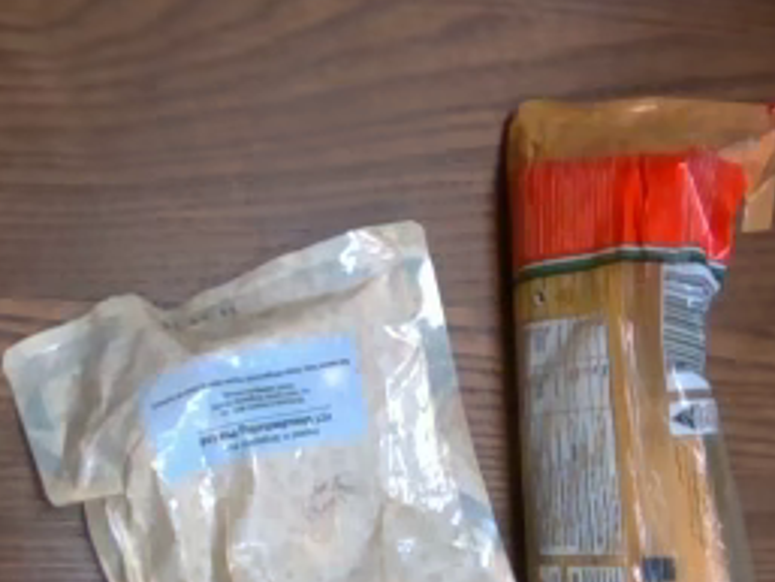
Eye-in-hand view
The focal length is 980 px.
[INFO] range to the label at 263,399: 12.1 inches
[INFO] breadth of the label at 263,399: 1.3 inches
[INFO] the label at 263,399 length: 2.8 inches
